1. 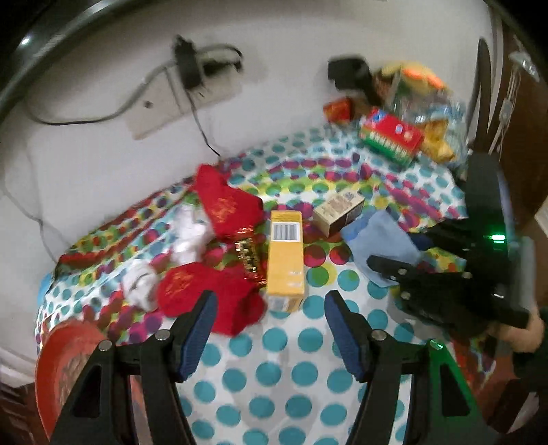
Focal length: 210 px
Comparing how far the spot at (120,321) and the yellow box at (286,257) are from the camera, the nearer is the yellow box at (286,257).
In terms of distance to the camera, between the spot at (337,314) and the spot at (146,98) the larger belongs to the spot at (146,98).
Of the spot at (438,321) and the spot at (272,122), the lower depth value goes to the spot at (438,321).
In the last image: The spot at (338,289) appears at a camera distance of 203 mm.
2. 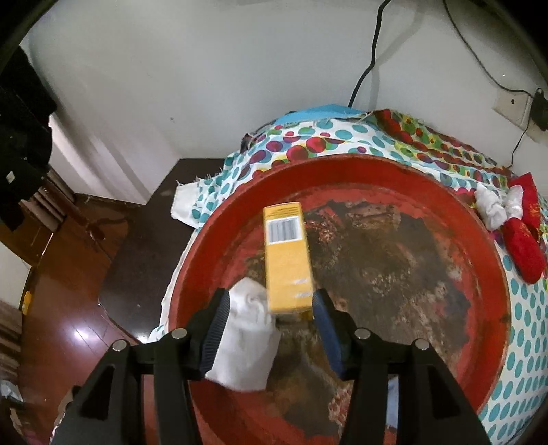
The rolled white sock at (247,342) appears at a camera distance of 122 mm.
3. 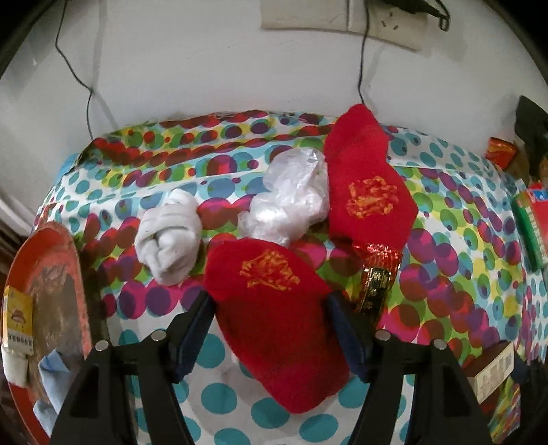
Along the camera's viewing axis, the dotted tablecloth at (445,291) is 119 mm out.
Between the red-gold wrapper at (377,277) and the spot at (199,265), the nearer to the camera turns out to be the red-gold wrapper at (377,277).
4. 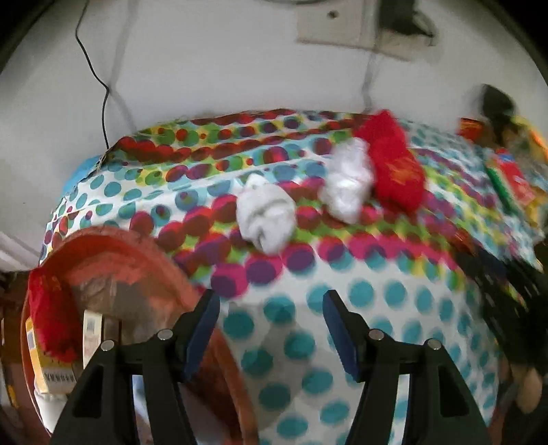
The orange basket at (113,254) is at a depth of 178 mm.
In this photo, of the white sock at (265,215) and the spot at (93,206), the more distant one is the spot at (93,206).
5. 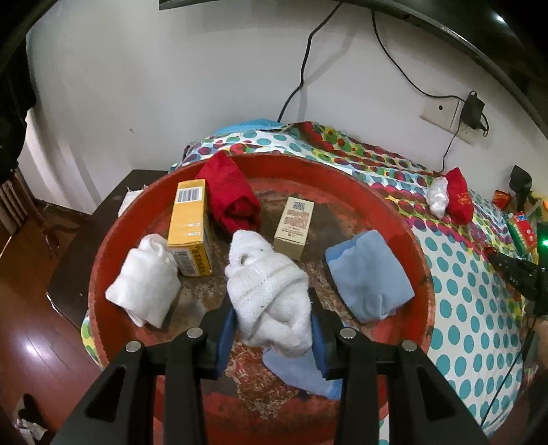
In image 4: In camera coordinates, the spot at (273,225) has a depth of 153 mm.
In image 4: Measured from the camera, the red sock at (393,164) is 166 mm away.
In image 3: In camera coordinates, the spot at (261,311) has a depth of 92 mm.
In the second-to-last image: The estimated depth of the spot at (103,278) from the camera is 169 mm.
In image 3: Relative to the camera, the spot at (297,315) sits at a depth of 93 mm.
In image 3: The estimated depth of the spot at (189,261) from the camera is 135 mm.
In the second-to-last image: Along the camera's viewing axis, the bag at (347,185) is 167 mm out.
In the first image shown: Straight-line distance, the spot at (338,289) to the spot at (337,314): 117 mm.
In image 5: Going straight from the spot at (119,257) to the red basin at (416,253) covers 306 mm.
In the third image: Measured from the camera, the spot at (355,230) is 117 mm away.
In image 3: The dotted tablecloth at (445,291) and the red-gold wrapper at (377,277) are 86 mm apart.
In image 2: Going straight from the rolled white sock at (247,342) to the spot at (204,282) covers 83 mm.
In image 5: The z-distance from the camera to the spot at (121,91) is 368 mm.
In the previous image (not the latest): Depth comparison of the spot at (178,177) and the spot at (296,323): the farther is the spot at (178,177).
